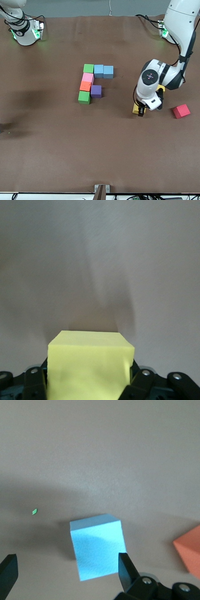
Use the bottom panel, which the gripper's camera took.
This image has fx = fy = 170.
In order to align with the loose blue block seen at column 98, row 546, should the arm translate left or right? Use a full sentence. To center on the loose blue block seen at column 98, row 546, the arm must translate right.
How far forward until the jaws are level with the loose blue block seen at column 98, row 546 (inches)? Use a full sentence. Moving straight along its axis, the tool tip reaches the level of the loose blue block seen at column 98, row 546 after 1.2 in.
